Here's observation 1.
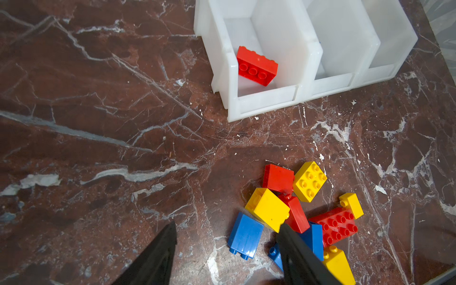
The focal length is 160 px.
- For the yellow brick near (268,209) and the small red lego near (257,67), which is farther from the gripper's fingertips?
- the small red lego
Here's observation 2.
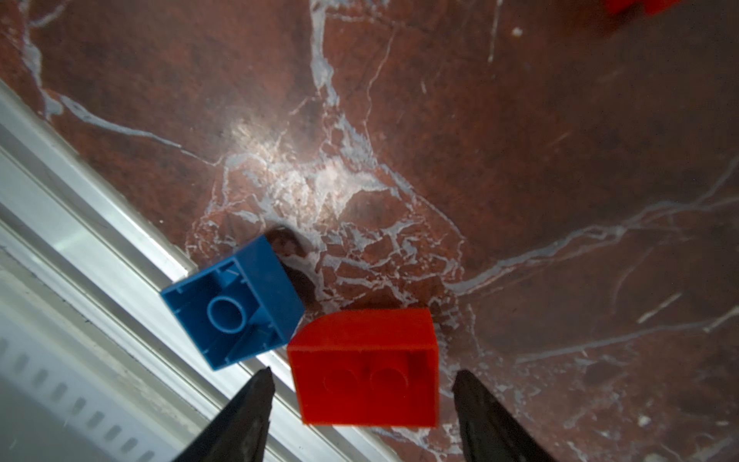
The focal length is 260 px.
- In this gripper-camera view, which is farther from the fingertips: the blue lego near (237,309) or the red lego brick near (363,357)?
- the blue lego
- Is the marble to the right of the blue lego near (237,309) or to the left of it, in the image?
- right
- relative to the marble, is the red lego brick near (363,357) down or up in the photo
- down
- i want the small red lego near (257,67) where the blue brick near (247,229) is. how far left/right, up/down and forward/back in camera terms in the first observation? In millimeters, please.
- left 18 mm / down 201 mm / back 36 mm
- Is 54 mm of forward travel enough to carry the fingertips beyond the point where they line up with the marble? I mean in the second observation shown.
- yes
